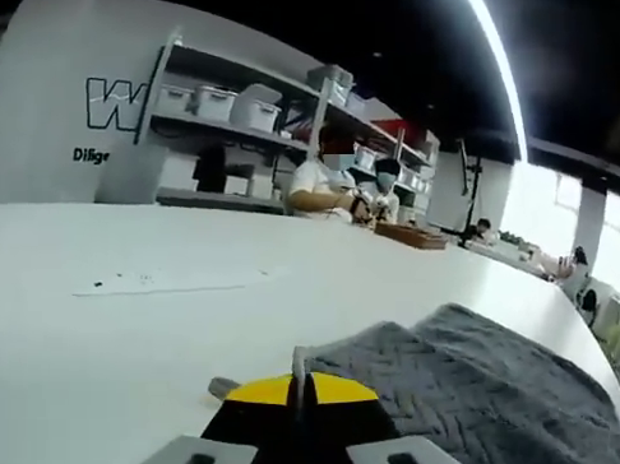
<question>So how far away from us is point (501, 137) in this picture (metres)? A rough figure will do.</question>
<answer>Maybe 3.92 m.</answer>
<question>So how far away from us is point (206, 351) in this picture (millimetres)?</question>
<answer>That's 180 mm.</answer>
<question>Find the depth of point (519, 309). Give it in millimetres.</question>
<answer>Approximately 478 mm.</answer>
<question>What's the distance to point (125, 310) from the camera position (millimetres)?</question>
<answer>Around 197 mm.</answer>
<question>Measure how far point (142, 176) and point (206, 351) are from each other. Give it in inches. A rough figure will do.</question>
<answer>approx 66 in</answer>
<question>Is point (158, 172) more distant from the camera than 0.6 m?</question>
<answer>Yes.</answer>
